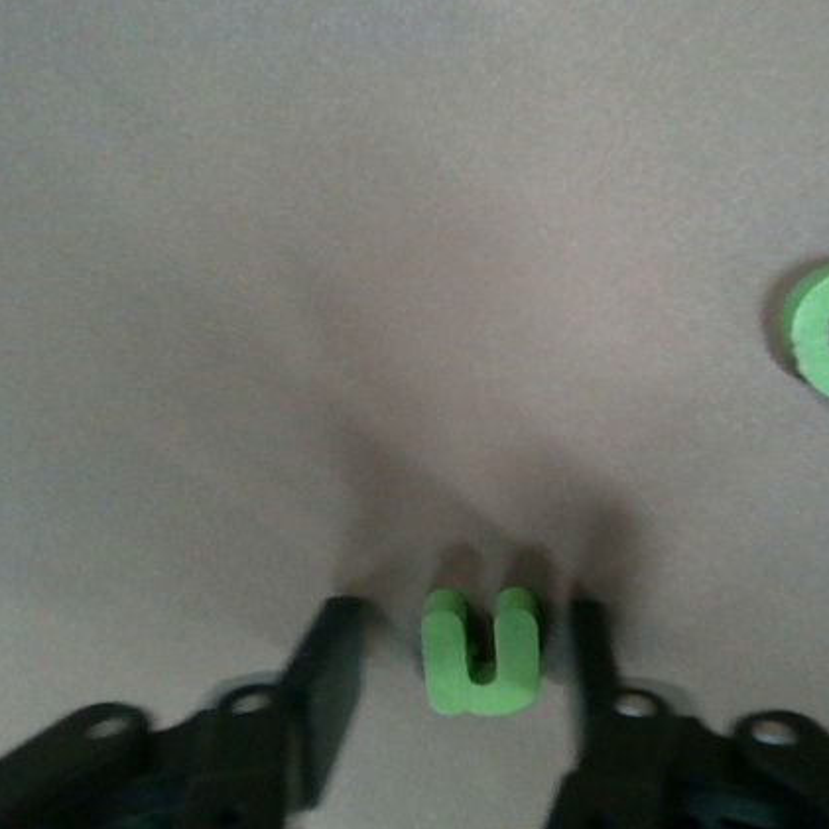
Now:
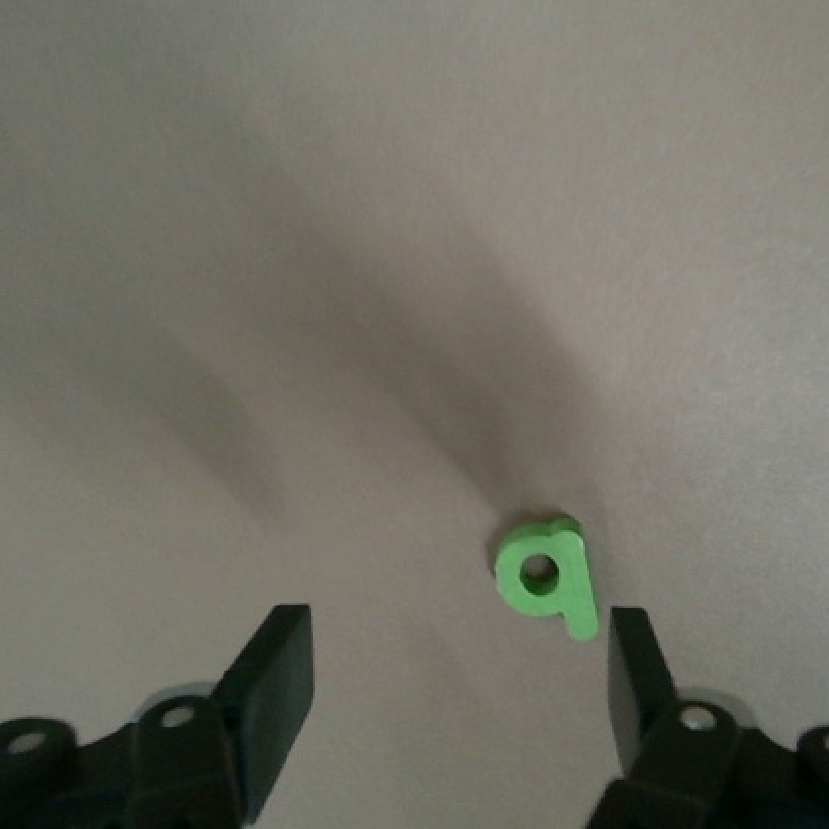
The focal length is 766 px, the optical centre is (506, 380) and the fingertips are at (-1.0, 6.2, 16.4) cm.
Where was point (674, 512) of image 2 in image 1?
out of view
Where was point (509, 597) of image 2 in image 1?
[819, 379]
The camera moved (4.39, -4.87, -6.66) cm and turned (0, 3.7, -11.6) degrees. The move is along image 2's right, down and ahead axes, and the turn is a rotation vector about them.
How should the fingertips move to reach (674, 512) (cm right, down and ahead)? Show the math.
Match in image 1: out of view, so can't triangulate
Estimated depth ≈ 20.0 cm
Right of the camera = (x − centre x) × depth / focal length = (674 − 506) × 20.0 / 766 = 4.4 cm
Down from the camera = (y − centre y) × depth / focal length = (512 − 380) × 20.0 / 766 = 3.4 cm
From the fingertips = (right, down, depth) − fingertips = (4.4, 3.4, 20.0) − (-1.0, 6.2, 16.4) = (5.4, -2.8, 3.6) cm
Between the fingers? no
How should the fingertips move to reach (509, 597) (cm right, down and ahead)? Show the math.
Match in image 1: (819, 379)
Lens distortion: small
Without the rotation = (819, 379) rotated by (0, -3.7, 11.6) degrees = (757, 436)
Disparity in x = 757 − 509 = 248 px
Pixels from centre = 757 − 506 = 251 px
Depth = (focal length × move right − pixels from centre × move ahead) / disparity = (766 × 4.39 − 251 × (-6.66)) / 248 = (3362.74 − (-1671.66)) / 248 = 5034.4 / 248 = 20.3 cm
Right of the camera = (x − centre x) × depth / focal length = (509 − 506) × 20.3 / 766 = 0.1 cm
Down from the camera = (y − centre y) × depth / focal length = (597 − 380) × 20.3 / 766 = 5.8 cm
From the fingertips = (right, down, depth) − fingertips = (0.1, 5.8, 20.3) − (-1.0, 6.2, 16.4) = (1.1, -0.4, 3.9) cm
Between the fingers? no
